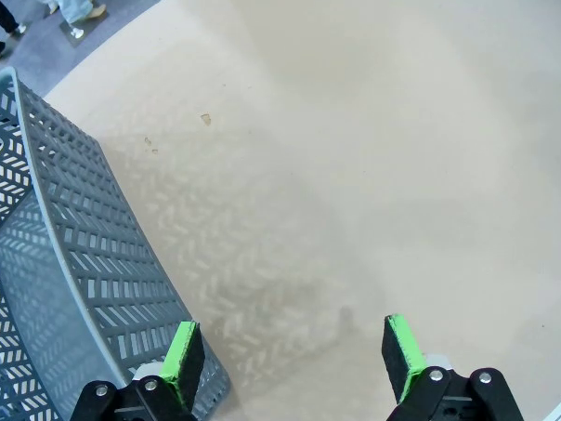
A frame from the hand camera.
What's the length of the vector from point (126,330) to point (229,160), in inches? It comes to 6.3 in.
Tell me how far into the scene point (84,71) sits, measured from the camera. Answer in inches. 12.8 in.
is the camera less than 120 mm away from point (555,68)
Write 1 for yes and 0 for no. 0
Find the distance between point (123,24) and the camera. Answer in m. 1.491 m from the camera.
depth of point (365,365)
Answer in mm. Its depth is about 228 mm.
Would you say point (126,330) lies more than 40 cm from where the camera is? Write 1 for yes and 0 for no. 0
